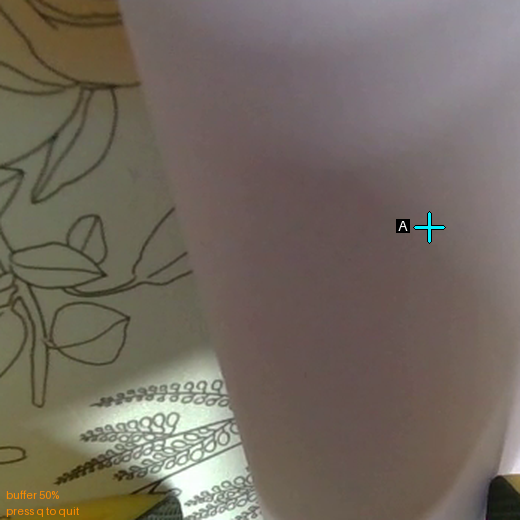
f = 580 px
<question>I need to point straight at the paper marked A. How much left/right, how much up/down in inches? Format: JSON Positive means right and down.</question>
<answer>{"right_in": 0.5, "down_in": -1.8}</answer>
